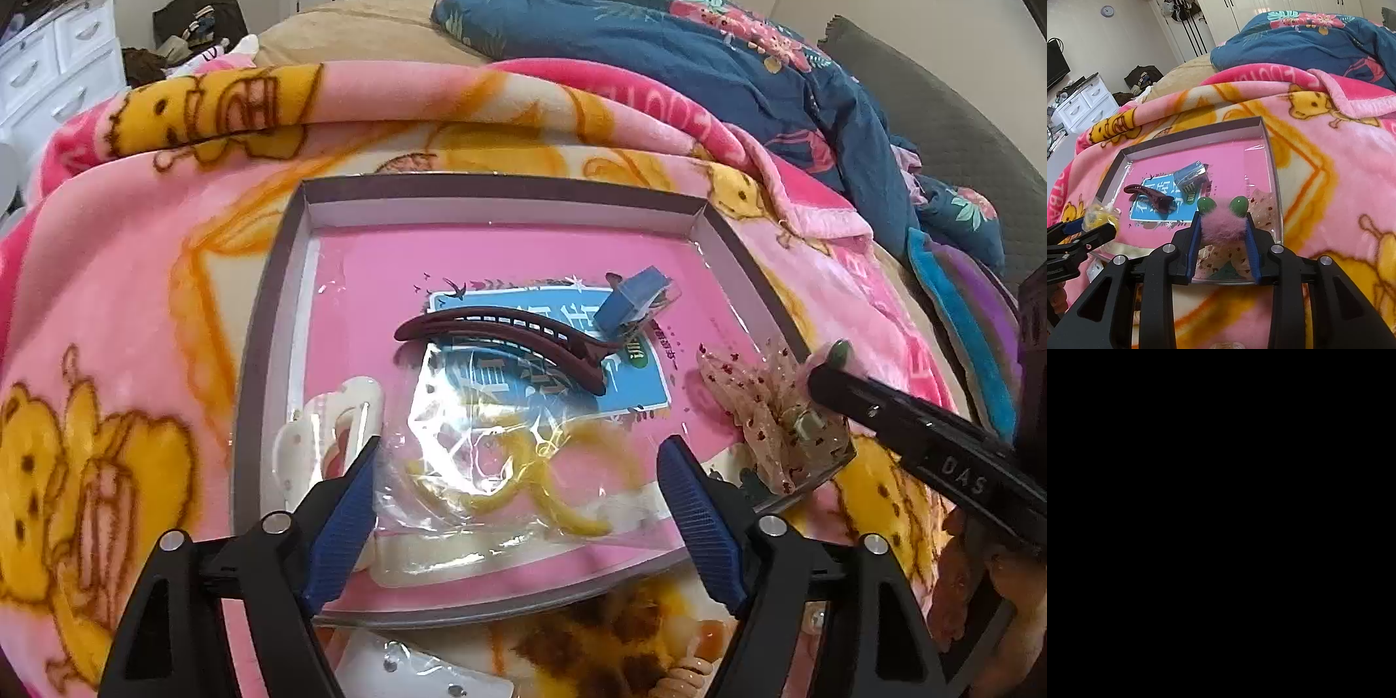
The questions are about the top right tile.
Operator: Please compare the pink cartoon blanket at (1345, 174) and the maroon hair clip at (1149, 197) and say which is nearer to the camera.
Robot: The pink cartoon blanket.
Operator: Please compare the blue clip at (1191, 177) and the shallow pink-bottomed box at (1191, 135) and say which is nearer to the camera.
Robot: The blue clip.
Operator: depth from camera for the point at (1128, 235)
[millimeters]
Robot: 215 millimeters.
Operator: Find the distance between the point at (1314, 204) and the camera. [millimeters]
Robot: 169 millimeters.
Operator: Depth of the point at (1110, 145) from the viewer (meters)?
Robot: 0.409 meters.
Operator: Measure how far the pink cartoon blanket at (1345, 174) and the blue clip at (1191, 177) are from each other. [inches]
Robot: 8.1 inches.
